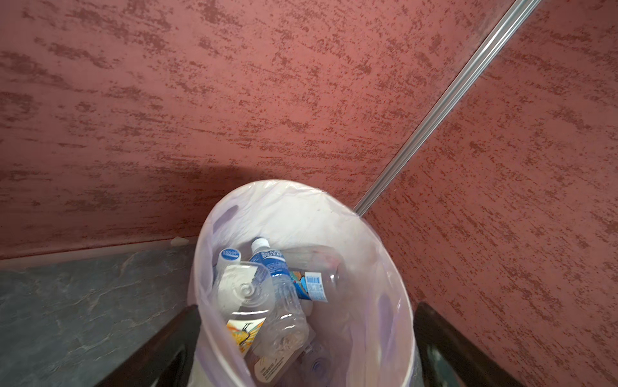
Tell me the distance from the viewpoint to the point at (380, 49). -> Looking through the camera, the point at (380, 49) is about 16.3 inches away.
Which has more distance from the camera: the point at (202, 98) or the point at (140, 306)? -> Of the point at (140, 306) and the point at (202, 98), the more distant from the viewpoint is the point at (140, 306).
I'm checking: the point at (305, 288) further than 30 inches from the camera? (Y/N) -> N
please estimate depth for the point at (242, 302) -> The point at (242, 302) appears at a camera distance of 8.9 inches.
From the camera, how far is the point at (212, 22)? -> Looking through the camera, the point at (212, 22) is about 10.7 inches away.
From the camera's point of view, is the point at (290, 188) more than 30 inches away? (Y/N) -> N
